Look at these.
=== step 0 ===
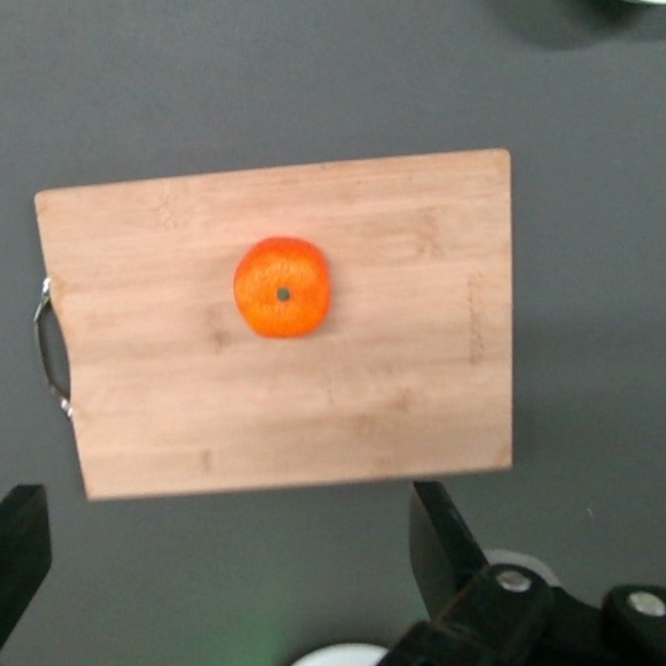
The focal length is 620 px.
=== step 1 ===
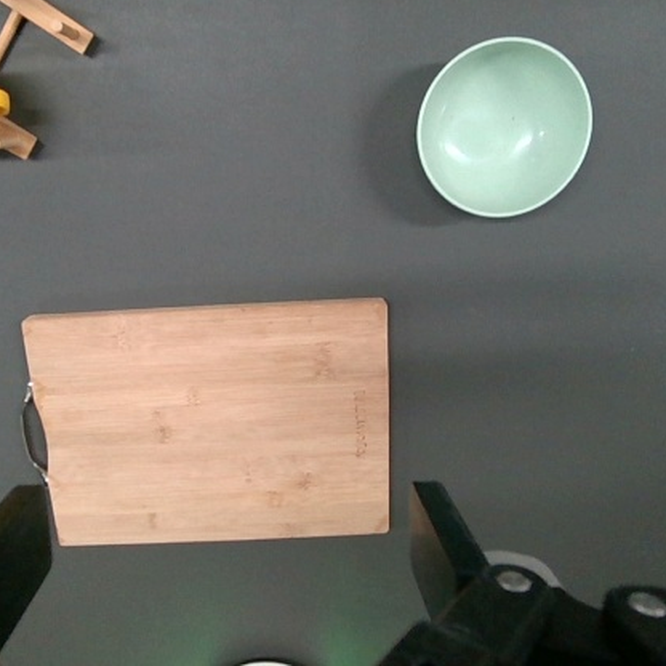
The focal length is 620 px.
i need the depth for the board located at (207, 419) Around 58.1 centimeters
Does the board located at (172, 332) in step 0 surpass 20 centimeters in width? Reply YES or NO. YES
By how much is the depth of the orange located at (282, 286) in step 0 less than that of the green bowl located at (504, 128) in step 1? 12.7 centimeters
